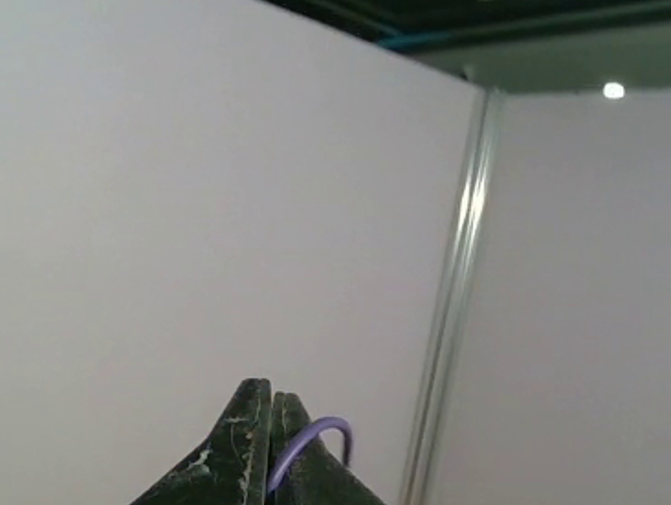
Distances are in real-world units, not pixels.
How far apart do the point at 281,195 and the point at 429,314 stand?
1.092ft

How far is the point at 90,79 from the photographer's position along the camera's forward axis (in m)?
0.714

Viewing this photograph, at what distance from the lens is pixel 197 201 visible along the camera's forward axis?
31.68 inches

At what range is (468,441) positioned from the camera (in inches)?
40.81

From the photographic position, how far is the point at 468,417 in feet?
3.418

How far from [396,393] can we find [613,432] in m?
0.301

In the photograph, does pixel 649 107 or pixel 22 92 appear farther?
pixel 649 107

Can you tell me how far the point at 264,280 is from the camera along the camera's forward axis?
876 mm

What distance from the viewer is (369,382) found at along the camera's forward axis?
101.9cm

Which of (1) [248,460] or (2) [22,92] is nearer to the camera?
(1) [248,460]

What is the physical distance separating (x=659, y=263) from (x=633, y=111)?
19.4cm

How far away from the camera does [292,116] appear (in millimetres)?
881

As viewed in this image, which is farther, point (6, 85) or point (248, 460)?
point (6, 85)

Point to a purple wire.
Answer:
(310, 430)

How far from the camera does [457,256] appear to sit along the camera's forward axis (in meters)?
1.075

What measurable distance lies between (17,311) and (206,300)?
21.7 centimetres

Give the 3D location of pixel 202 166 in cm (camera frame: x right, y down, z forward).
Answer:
(-15.0, -9.6, 80.6)

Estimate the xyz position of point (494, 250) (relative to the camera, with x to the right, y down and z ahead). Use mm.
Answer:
(224, -1, 1050)
